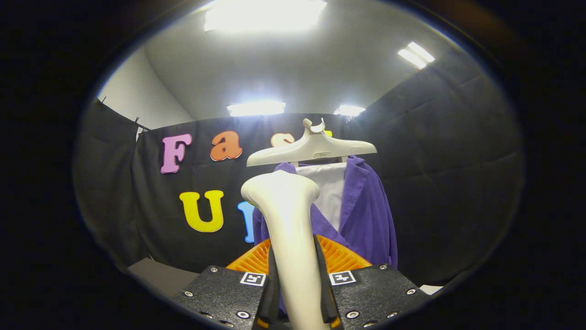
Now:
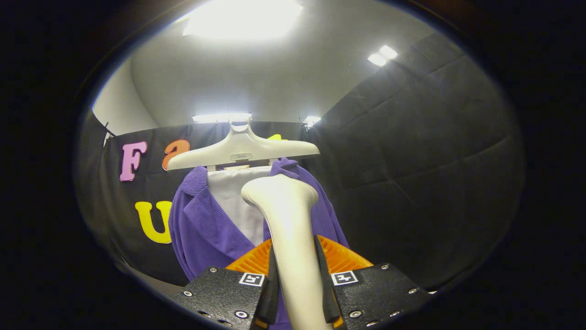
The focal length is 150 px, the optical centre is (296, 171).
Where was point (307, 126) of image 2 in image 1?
[348, 118]
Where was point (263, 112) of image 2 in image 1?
[302, 104]
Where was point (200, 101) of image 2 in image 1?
[235, 92]
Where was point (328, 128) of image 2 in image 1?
[370, 122]
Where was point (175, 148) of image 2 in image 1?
[223, 139]
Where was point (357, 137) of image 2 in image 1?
[398, 134]
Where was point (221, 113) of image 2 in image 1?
[258, 103]
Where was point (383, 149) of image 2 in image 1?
[421, 148]
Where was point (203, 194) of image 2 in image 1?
hidden
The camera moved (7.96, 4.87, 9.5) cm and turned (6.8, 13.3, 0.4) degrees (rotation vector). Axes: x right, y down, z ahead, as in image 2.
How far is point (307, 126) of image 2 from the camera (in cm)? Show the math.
In image 1: (348, 118)
Lens distortion: too large to triangulate
Estimated depth ≈ 116.2 cm
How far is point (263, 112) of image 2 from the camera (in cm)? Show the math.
In image 1: (302, 104)
Lens distortion: too large to triangulate
Estimated depth ≈ 248.0 cm
